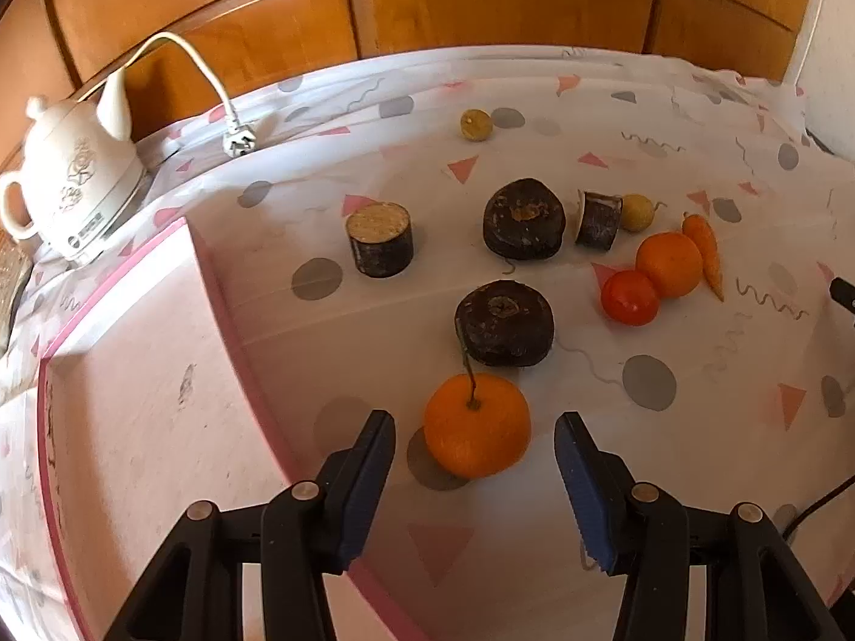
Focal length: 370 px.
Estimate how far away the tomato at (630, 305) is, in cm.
18.5
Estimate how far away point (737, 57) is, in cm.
39.2
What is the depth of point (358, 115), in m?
0.27
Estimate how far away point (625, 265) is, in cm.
20.7
